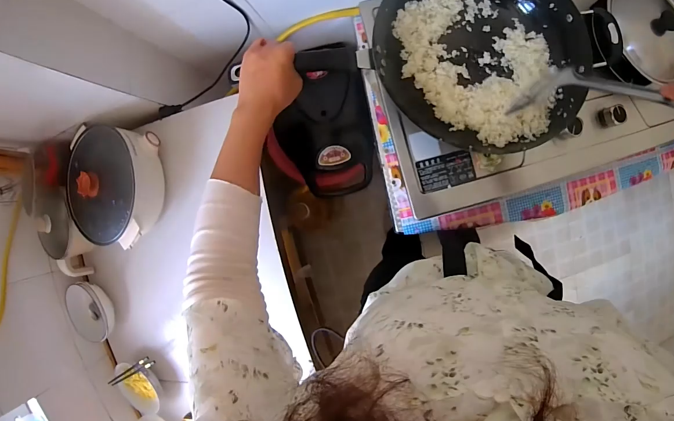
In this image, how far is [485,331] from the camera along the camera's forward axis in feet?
0.785

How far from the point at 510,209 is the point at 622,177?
0.979 ft

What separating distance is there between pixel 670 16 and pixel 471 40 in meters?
0.408

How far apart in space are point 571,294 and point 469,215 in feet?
3.143

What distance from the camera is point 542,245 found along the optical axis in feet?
4.132

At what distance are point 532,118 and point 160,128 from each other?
726 millimetres

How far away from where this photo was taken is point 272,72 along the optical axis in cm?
40.2

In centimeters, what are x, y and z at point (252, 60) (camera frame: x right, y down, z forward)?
(-11.2, -18.0, 41.1)

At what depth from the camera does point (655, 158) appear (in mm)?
601

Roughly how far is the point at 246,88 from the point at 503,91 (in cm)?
36.8

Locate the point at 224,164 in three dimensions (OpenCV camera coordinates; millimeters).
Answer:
(-128, -48, 391)

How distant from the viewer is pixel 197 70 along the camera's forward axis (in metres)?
0.728

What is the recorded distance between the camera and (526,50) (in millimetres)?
461

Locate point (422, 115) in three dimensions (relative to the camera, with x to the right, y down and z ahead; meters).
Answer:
(0.123, -0.139, 0.501)

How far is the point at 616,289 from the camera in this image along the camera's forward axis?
1.192 metres

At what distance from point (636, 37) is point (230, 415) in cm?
82.3

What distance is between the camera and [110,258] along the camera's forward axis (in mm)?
763

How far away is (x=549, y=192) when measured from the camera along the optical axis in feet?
2.207
